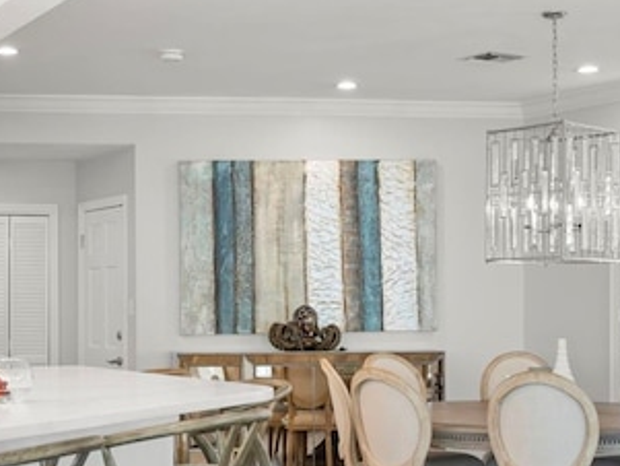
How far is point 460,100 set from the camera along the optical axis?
820cm

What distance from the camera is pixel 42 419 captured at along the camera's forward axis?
2729mm

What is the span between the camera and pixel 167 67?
683cm

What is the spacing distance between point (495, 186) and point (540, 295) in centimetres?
237

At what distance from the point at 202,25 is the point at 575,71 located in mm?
2488

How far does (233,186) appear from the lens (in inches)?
314

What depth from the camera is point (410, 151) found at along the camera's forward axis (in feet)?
27.1

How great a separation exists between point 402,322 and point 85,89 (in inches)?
103

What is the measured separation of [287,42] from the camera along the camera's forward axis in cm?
621

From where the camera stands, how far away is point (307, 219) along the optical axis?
8063mm

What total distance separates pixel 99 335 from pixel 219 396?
5548 millimetres

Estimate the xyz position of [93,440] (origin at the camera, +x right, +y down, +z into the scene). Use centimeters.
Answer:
(-46, 44, 248)

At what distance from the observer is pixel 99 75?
703 cm

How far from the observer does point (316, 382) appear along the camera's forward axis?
7603 millimetres

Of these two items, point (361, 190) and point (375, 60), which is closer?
point (375, 60)

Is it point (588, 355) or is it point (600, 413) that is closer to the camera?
point (600, 413)

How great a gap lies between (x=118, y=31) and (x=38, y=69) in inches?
44.0

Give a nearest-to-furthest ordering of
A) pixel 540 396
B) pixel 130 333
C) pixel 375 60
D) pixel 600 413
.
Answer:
pixel 540 396 → pixel 600 413 → pixel 375 60 → pixel 130 333

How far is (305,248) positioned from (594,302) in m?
1.91

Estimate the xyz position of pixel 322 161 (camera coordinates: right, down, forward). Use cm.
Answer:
(8, -48, 812)

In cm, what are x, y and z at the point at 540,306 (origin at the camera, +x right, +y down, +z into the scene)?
(157, 50, 817)

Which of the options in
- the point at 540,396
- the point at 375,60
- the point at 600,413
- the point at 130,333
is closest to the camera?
the point at 540,396

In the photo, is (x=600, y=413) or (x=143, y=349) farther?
(x=143, y=349)
